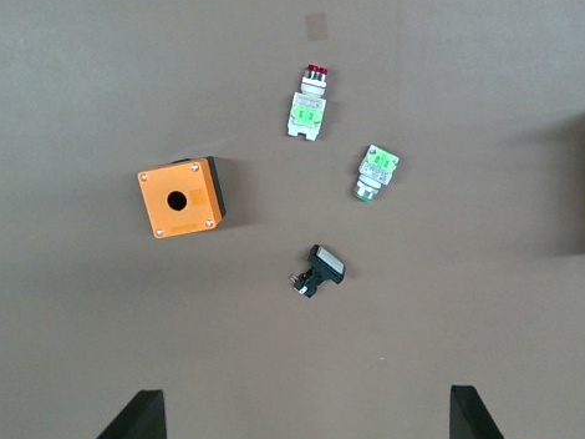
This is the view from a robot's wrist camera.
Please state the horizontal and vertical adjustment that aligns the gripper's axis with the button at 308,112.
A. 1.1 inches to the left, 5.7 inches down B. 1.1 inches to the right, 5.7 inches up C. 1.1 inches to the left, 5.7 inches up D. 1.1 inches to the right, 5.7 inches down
C
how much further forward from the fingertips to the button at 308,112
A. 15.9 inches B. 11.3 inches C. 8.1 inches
A
